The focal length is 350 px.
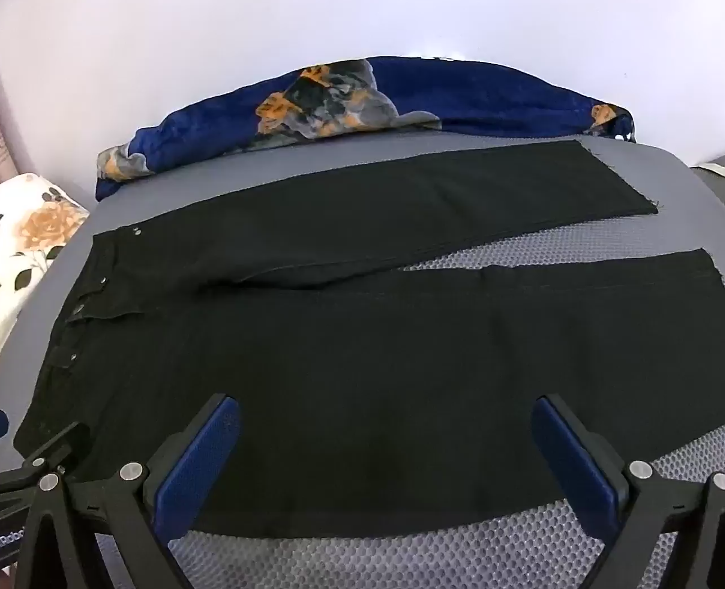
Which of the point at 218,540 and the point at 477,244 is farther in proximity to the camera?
the point at 477,244

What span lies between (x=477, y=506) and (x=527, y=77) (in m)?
0.587

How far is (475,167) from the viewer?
410mm

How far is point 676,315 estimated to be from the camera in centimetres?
22.2

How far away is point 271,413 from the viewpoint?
22.8 cm

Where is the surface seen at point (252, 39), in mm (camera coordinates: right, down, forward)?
(-201, -446, 470)

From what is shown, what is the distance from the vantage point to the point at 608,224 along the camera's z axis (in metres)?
0.312

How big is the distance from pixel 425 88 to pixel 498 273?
1.079 ft

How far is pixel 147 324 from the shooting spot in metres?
0.294

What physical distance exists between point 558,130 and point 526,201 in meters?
0.228

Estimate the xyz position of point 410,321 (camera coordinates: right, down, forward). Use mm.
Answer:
(37, 21, 266)

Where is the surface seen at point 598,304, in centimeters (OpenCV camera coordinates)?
(20.0, 0.8, 24.8)

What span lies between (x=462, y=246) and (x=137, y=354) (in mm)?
323

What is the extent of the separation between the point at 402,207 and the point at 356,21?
37.1 centimetres

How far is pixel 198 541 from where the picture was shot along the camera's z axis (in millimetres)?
168

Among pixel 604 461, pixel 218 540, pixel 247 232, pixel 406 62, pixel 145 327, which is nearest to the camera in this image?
pixel 604 461

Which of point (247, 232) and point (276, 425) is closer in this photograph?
point (276, 425)

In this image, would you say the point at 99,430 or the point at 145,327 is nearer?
the point at 99,430

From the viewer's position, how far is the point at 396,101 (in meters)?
0.454

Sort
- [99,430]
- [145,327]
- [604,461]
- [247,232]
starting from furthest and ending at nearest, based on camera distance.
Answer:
[247,232] > [145,327] > [99,430] > [604,461]

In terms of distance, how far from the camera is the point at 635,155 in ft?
1.355

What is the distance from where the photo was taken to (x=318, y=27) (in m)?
0.456

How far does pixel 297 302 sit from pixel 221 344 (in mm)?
74
